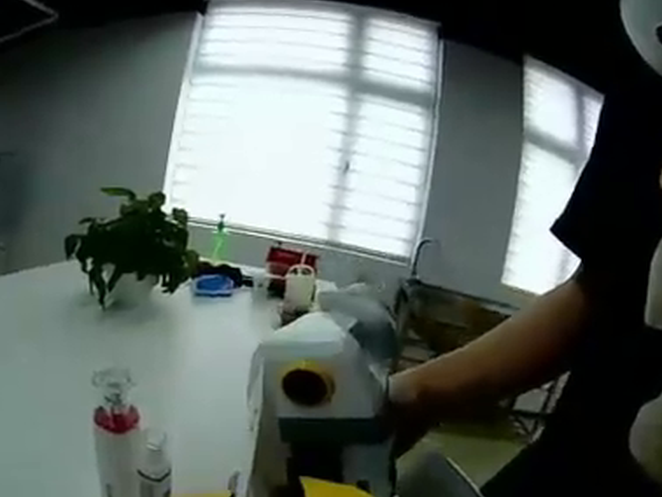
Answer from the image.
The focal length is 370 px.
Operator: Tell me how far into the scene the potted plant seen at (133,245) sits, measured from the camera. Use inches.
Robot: about 34.1 inches
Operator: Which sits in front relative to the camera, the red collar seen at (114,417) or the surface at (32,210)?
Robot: the red collar seen at (114,417)
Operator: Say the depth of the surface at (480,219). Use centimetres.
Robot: about 244.6 centimetres
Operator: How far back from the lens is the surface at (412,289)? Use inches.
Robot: about 84.9 inches
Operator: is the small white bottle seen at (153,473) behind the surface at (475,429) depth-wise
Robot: no
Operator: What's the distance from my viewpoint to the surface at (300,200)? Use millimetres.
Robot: about 2505 millimetres
